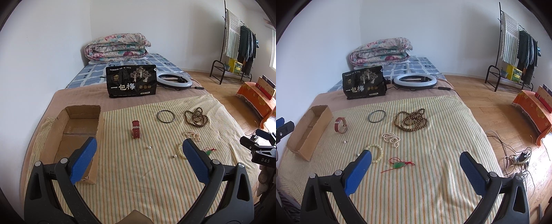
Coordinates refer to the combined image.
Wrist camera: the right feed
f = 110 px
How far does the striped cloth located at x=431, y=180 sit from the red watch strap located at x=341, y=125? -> About 37.7 cm.
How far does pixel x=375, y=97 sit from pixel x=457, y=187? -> About 50.4 cm.
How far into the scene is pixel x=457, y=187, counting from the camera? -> About 19.1 cm.
